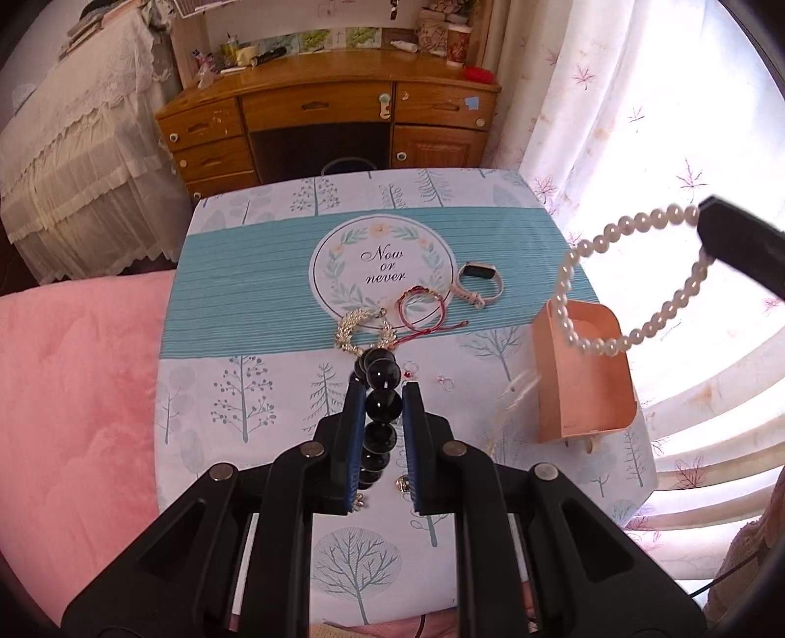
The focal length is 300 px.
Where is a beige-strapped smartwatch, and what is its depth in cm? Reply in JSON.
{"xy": [472, 269], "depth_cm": 39.8}
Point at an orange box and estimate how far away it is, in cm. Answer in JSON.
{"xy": [587, 395], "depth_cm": 31.8}
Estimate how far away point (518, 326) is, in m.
0.373
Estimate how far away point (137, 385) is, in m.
0.427
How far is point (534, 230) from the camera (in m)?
0.469
